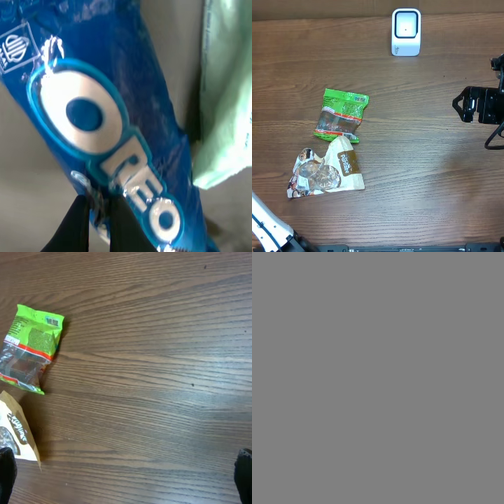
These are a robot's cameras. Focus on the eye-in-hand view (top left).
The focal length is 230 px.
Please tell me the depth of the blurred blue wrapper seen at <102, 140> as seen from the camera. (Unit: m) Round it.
0.08 m
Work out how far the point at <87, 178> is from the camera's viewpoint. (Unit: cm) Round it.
8 cm
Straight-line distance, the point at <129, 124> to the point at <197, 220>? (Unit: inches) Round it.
2 in
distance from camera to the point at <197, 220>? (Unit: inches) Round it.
4 in
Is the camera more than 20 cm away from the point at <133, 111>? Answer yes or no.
no
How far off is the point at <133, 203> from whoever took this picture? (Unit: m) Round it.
0.09 m
